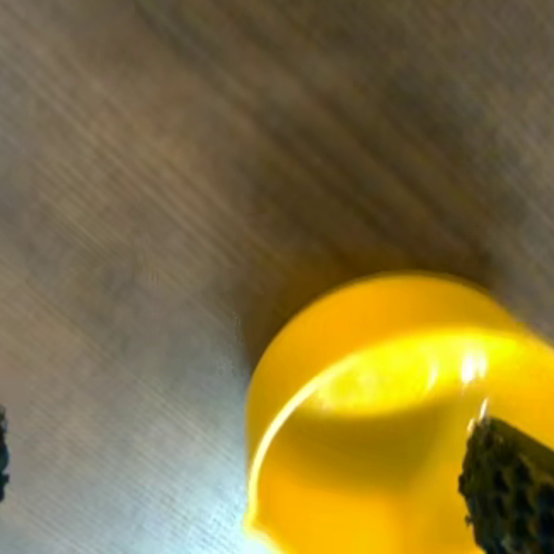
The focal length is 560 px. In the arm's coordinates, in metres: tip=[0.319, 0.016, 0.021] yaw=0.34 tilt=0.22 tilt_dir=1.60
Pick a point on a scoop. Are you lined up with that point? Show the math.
Scoop: pixel (374, 423)
Spot straight below the gripper: (237, 419)
Gap right in the picture ≈ 0.034 m
Gap up in the picture ≈ -0.017 m
Picture right, in the arm's axes = (cos(yaw), sin(yaw)) = (cos(0.34), sin(0.34)) = (0.943, 0.333)
Picture up, in the arm's axes = (-sin(yaw), cos(yaw)) = (-0.333, 0.943)
Move = gap right × picture right + gap up × picture up = 0.034 × (0.943, 0.333) + (-0.017) × (-0.333, 0.943) = (0.038, -0.005) m
Goal = tip + move = (0.319, 0.016) + (0.038, -0.005) = (0.357, 0.011) m
Length of the move = √(0.038² + (-0.005)²) = 0.038 m
Lined up (within 0.02 m)? 0.038 ≥ 0.02, so no
